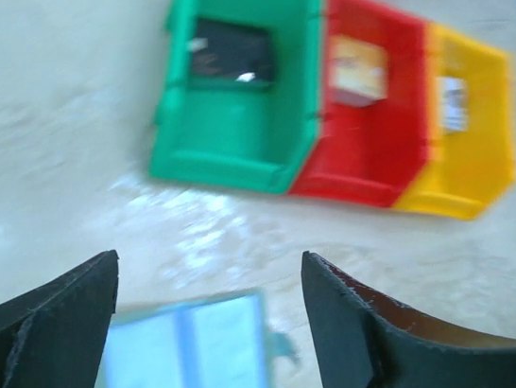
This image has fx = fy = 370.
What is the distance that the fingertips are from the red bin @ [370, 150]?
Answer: 12.1 inches
